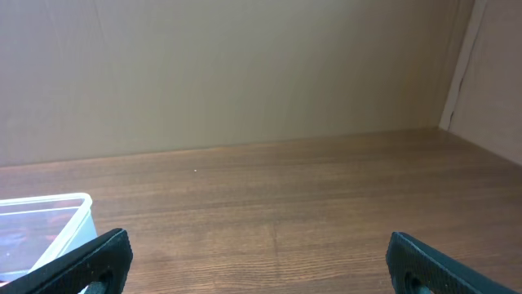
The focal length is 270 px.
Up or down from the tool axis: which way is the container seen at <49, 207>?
Down.
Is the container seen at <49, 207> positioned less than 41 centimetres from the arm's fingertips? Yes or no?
Yes.
